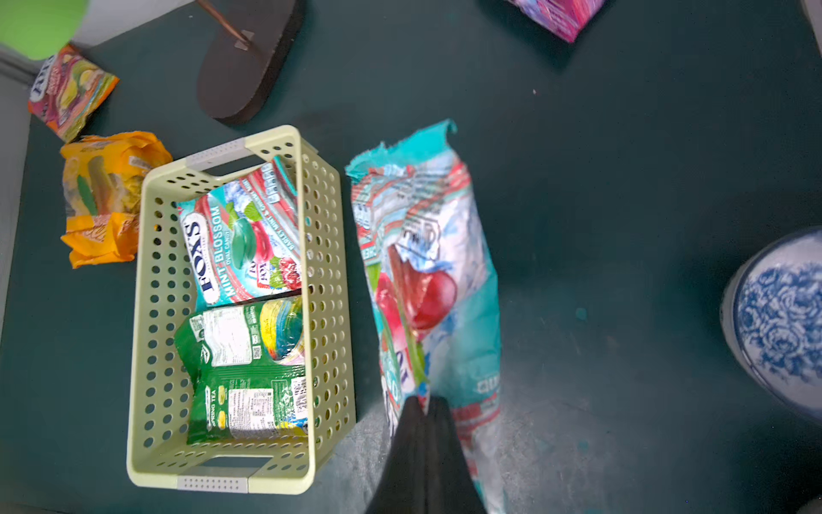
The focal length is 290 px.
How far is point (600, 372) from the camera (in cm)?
25.1
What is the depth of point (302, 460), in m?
0.251
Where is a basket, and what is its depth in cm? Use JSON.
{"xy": [161, 461], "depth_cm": 28.1}
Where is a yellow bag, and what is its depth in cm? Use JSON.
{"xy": [107, 168], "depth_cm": 39.1}
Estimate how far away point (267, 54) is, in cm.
39.8
